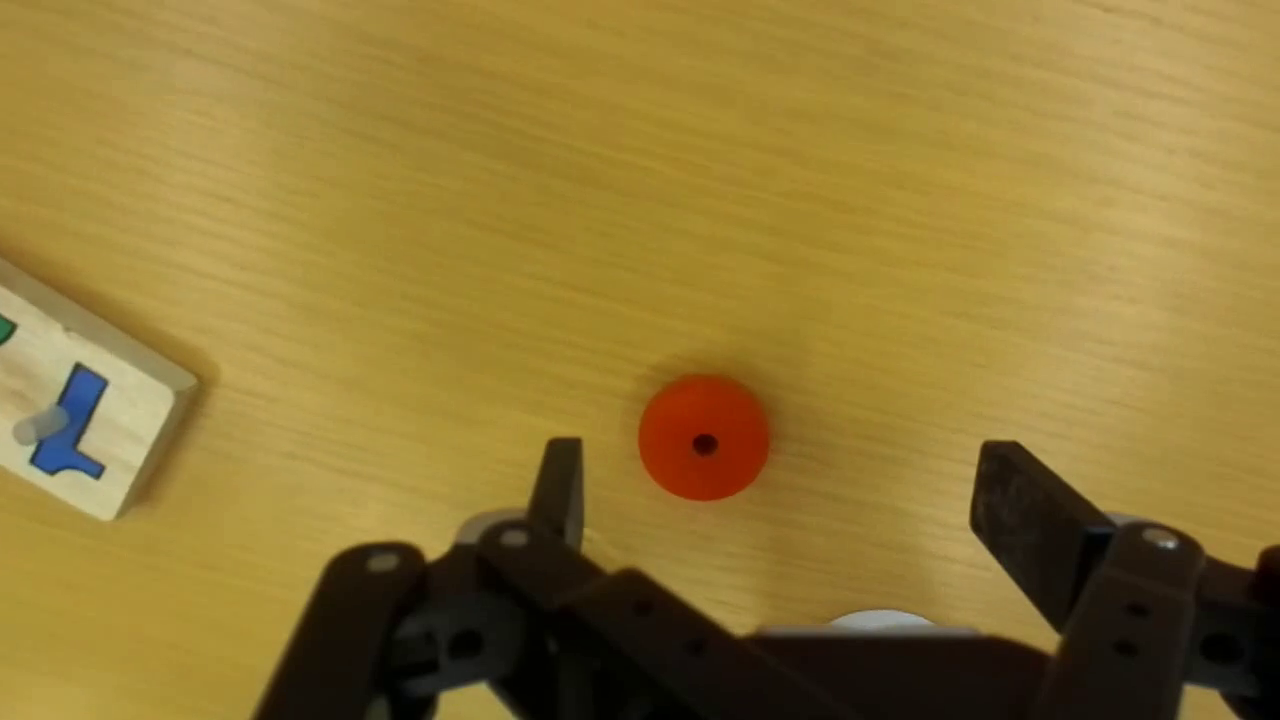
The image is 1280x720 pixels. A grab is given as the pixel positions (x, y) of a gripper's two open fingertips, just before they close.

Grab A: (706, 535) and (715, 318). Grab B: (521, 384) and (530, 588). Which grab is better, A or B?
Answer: A

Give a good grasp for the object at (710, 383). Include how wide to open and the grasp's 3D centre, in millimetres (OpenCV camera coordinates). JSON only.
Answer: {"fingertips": [[602, 438], [803, 426]], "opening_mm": 59, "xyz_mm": [17, 20, 215]}

